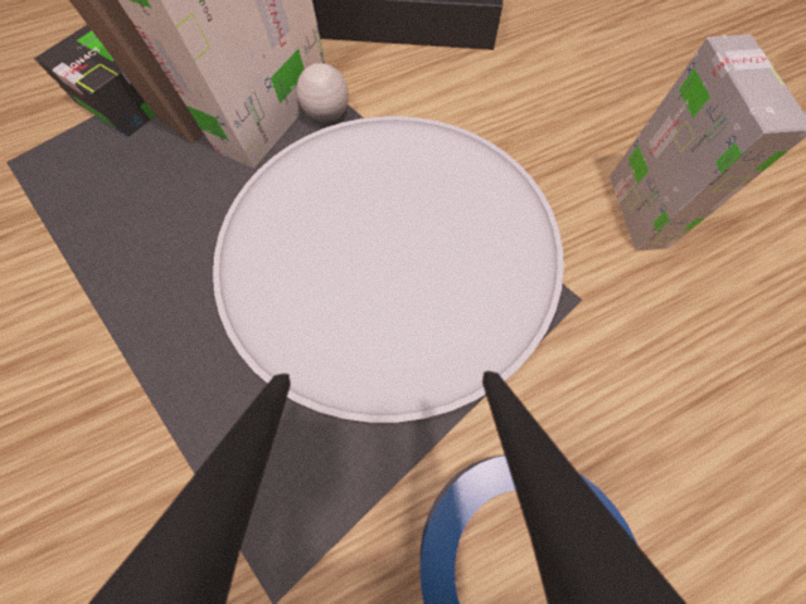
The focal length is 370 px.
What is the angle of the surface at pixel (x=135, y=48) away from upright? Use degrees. 0
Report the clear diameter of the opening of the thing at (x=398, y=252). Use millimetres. 234
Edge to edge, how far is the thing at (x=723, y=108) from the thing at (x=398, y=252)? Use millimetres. 61
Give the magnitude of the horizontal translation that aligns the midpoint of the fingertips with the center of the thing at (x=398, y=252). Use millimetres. 114
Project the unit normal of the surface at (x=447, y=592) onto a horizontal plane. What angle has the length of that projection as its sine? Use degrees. 0
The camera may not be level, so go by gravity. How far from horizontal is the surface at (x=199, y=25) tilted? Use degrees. 90
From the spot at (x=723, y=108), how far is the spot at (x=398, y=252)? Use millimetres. 198
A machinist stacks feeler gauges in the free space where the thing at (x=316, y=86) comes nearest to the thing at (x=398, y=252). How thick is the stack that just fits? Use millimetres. 12
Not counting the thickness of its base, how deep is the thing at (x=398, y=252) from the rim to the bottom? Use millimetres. 14
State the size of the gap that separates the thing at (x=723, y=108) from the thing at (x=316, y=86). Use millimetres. 223
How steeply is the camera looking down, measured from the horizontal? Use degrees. 67
